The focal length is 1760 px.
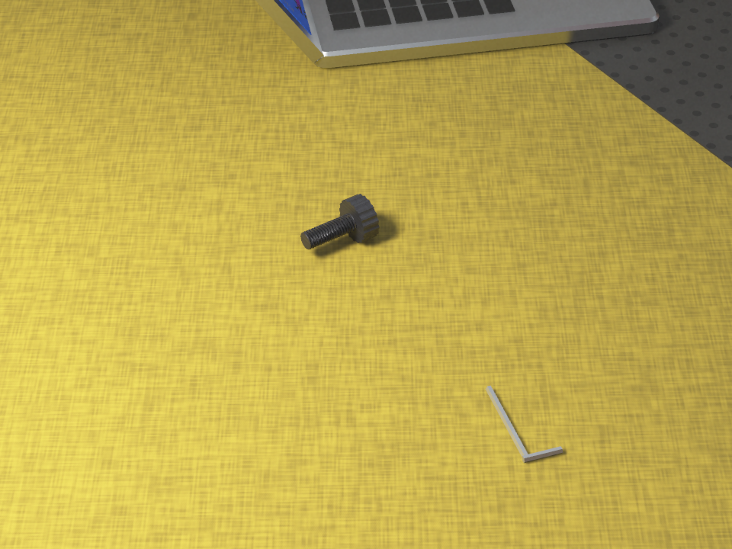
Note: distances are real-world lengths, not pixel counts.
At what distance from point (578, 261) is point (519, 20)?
0.696ft

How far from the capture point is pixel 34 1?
1.106 meters

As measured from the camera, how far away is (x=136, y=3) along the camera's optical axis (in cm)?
110.3

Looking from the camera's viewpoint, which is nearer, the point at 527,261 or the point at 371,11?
the point at 527,261

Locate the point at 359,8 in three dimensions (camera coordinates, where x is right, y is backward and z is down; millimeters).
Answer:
(-4, -1069, -161)

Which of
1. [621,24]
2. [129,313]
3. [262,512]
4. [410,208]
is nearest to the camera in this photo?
[262,512]

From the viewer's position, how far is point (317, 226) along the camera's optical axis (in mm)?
906

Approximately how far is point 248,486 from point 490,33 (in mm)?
373

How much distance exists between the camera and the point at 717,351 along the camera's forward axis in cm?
85.1

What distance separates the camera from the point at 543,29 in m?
1.049

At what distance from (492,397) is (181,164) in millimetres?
249

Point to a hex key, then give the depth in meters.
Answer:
(515, 435), 0.806 meters

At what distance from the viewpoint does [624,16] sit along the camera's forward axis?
3.474ft

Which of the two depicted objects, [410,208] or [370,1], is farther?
[370,1]

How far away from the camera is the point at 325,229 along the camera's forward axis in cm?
90.2

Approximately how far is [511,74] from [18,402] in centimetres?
36.9

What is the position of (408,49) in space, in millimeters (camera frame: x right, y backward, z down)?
(25, -1040, -133)

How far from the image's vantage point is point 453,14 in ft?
3.489
